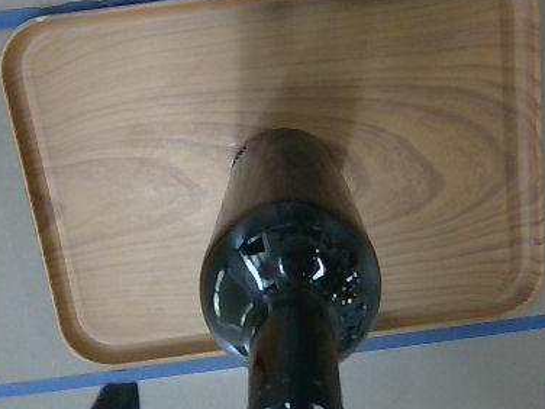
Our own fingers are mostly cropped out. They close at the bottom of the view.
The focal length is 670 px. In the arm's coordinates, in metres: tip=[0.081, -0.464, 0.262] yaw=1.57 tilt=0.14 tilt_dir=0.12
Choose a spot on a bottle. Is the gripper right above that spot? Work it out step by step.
Bottle: at (289, 273)
Going straight down, the gripper lands at: (317, 255)
Offset right in the image ~ -0.011 m
Offset up in the image ~ -0.005 m
Image right, in the arm's axes = (cos(yaw), sin(yaw)) = (cos(1.57), sin(1.57)) = (0.001, 1.000)
Image up, in the arm's axes = (-sin(yaw), cos(yaw)) = (-1.000, 0.001)
Move = offset right * image right + offset up * image up = -0.011 * (0.001, 1.000) + (-0.005) * (-1.000, 0.001) = (0.005, -0.011) m
Goal = tip + move = (0.081, -0.464) + (0.005, -0.011) = (0.086, -0.475) m
Distance to move = sqrt(0.005**2 + (-0.011)**2) = 0.012 m
Lined up (within 0.02 m)? 0.012 < 0.02, so yes
